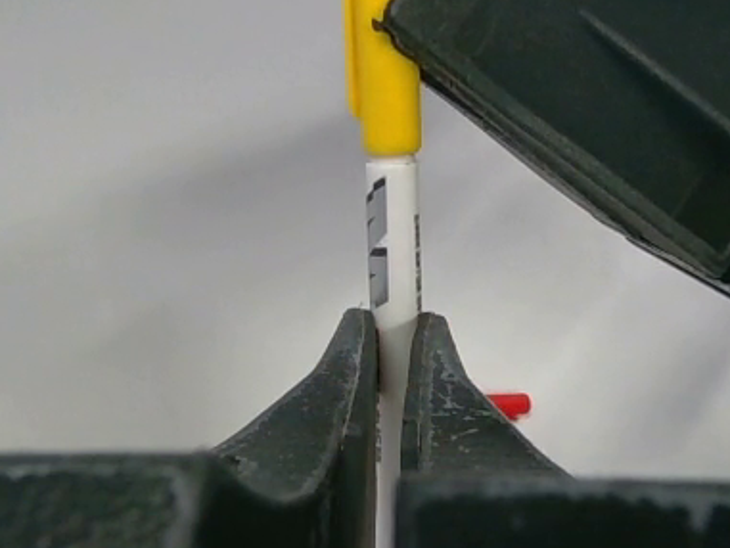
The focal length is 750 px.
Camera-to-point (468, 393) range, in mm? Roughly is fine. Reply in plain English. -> Point (468, 393) has a depth from the camera of 100 mm.
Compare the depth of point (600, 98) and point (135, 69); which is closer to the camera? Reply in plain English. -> Of point (600, 98) and point (135, 69), the shallower in depth is point (600, 98).
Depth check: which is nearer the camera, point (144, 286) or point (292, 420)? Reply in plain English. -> Between point (144, 286) and point (292, 420), the one that comes first in depth is point (292, 420).
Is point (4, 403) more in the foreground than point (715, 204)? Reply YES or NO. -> NO
